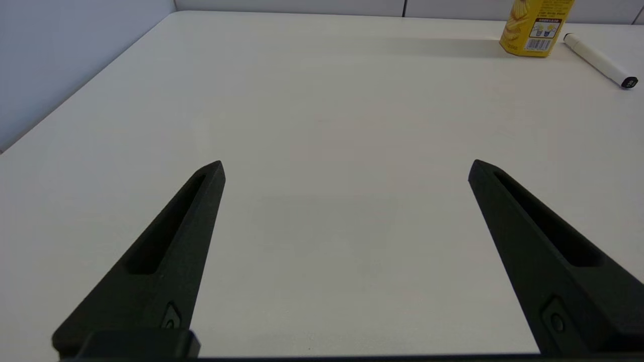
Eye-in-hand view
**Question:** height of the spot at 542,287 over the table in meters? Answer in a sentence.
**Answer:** Its height is 0.104 m.

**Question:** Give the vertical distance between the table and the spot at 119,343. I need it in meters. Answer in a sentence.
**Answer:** It's 0.118 m up.

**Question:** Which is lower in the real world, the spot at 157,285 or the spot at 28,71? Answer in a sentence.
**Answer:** The spot at 28,71 is lower.

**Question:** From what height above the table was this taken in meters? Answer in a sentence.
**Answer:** The camera is at 0.177 m.

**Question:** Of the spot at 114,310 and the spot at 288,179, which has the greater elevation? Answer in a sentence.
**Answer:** It's the spot at 114,310.

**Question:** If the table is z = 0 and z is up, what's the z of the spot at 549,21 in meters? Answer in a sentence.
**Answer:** It's 0.051 m up.

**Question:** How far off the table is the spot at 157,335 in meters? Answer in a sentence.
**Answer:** It's 0.118 m up.

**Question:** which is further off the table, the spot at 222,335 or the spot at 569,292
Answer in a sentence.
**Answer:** The spot at 569,292 is higher.

